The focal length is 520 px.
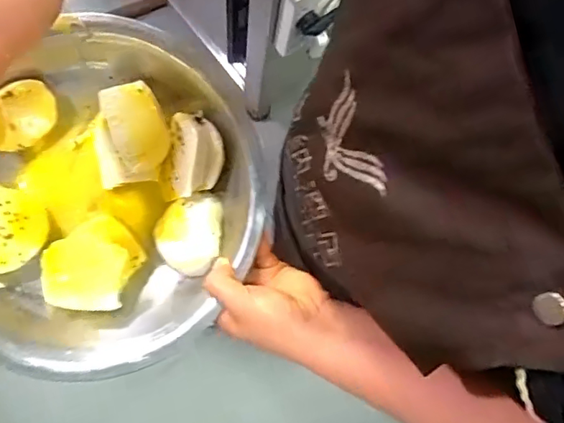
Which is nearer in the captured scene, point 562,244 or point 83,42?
point 562,244

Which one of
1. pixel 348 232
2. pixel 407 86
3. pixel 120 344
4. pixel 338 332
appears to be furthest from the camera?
pixel 120 344

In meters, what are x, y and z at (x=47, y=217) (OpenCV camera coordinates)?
(-0.206, 0.005, 0.441)

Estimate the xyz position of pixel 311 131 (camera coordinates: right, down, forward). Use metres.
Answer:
(0.018, -0.052, 0.331)

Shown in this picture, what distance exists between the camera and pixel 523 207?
0.21 meters

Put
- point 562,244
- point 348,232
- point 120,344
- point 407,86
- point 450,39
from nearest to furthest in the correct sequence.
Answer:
point 562,244 → point 450,39 → point 407,86 → point 348,232 → point 120,344

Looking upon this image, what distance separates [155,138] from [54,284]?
5.88 inches

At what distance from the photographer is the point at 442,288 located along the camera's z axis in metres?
0.25

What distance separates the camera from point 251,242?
42.4 centimetres

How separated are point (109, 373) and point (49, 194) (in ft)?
0.52

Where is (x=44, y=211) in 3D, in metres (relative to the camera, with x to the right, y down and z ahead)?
(-0.208, 0.000, 0.440)

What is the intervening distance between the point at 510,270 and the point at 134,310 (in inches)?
12.37

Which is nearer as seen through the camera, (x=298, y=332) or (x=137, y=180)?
(x=298, y=332)

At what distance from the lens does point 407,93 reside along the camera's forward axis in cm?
25.1

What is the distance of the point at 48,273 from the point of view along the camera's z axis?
0.43 meters

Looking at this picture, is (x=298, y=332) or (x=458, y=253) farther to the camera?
(x=298, y=332)

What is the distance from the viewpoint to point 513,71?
0.20 metres

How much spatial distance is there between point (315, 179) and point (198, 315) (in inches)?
6.17

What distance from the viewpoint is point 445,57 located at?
9.05 inches

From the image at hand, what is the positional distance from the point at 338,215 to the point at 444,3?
0.456ft

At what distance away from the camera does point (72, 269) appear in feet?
1.42

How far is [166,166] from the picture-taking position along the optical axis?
44.7 cm

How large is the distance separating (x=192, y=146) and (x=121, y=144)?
0.07 m
